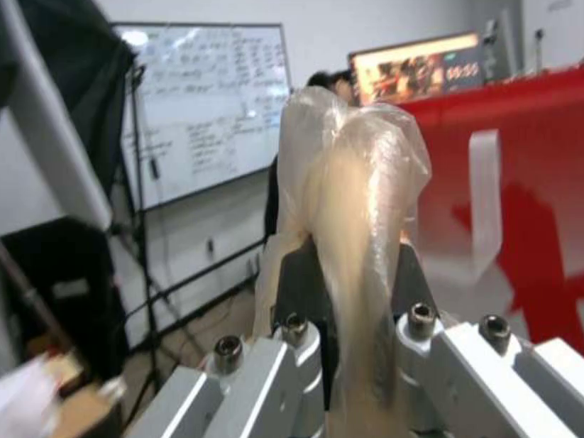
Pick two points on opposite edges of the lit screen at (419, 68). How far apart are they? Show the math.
True size ~ 58.2 cm
Opposite edges: (356, 80), (482, 58)
Size in pixels = sqrt((482 - 356)**2 + (80 - 58)**2) = 128 px
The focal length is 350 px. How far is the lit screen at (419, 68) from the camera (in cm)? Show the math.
Distance = focal length * true size / size in pixels = 350 * 58.2 / 128 = 159.1 cm
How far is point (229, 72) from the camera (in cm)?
261.1
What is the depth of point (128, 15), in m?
2.14
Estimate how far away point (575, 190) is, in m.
0.30
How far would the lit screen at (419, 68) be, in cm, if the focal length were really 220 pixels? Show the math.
Distance = focal length * true size / size in pixels = 220 * 58.2 / 128 = 100.0 cm
